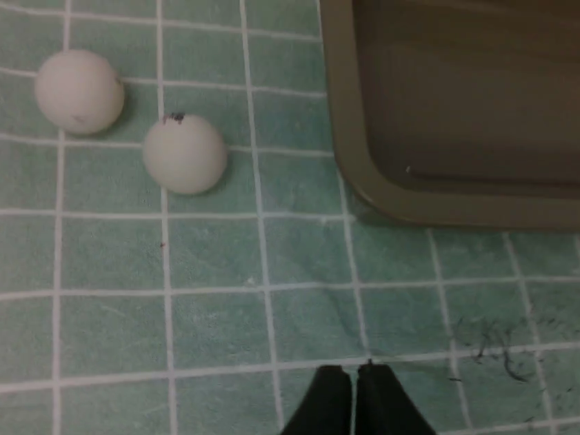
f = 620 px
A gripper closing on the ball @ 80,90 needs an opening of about 3.8 centimetres.
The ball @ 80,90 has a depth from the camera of 28.9 centimetres.
